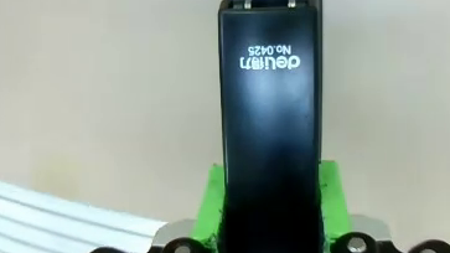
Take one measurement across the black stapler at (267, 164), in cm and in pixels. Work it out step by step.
Actual size: about 2.7 cm
Opposite edges: (224, 164), (319, 164)
Size in pixels = 319 - 224 = 95 px
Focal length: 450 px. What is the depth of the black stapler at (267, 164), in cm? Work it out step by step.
Distance from the camera = focal length * actual size / size in pixels = 450 * 2.7 / 95 = 12.8 cm
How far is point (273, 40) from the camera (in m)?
0.12
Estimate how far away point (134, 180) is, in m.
0.34
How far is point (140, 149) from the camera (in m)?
0.34
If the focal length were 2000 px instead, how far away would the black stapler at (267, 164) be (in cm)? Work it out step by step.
Distance from the camera = focal length * actual size / size in pixels = 2000 * 2.7 / 95 = 56.8 cm
